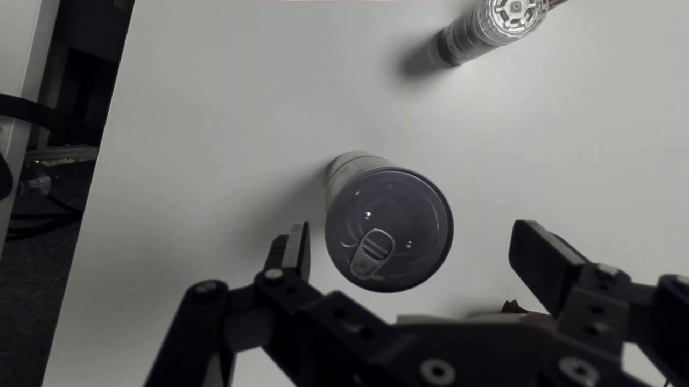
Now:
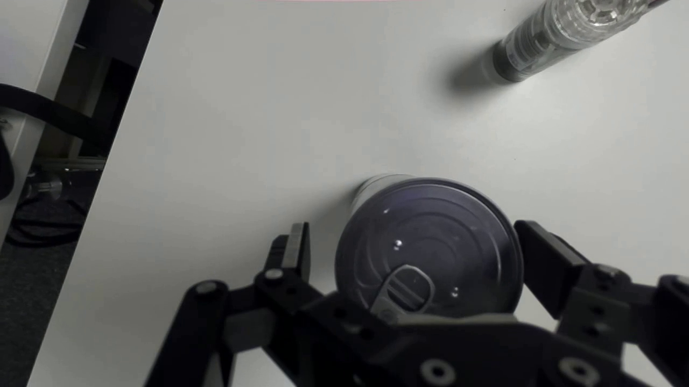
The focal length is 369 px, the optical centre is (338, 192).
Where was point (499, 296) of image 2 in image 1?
[438, 244]
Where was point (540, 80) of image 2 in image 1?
[476, 63]
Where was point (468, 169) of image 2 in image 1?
[421, 143]
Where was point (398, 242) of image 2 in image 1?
[368, 213]
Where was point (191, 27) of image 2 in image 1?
[165, 26]
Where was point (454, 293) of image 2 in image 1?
[408, 245]
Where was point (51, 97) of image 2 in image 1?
[35, 99]
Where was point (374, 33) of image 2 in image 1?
[334, 26]
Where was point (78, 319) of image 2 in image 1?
[88, 299]
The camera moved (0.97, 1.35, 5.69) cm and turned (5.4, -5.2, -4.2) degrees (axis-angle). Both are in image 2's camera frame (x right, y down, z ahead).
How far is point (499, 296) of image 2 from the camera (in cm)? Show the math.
In image 1: (438, 244)
Lens distortion: small
With the camera's turn undone = (438, 244) rotated by (-5.4, 5.2, 4.2) degrees = (472, 291)
Shift in x = 472 - 499 = -27 px
Pixels from centre = 472 - 338 = 134 px
Depth = (focal length × move right - pixels from centre × move ahead) / shift = (369 × 0.97 - 134 × 5.69) / (-27) = (357.93 - 762.46) / (-27) = -404.53 / (-27) = 15.0 cm
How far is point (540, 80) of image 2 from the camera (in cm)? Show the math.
In image 1: (476, 63)
Lens distortion: small
With the camera's turn undone = (476, 63) rotated by (-5.4, 5.2, 4.2) degrees = (519, 108)
Shift in y = 108 - 80 = 28 px
Pixels from centre = 108 - 192 = -84 px
Depth = (focal length × move down - pixels from centre × move ahead) / shift = (369 × 1.35 - (-84) × 5.69) / 28 = (498.15 - (-477.96)) / 28 = 976.11 / 28 = 34.9 cm
